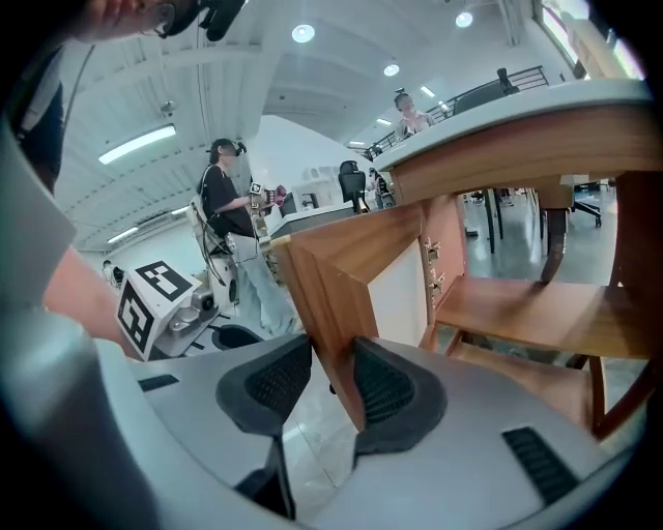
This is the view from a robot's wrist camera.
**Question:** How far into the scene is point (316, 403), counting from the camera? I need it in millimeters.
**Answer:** 543mm

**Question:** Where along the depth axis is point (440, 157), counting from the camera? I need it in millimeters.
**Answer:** 183mm

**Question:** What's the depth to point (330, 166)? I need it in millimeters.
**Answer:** 3804mm

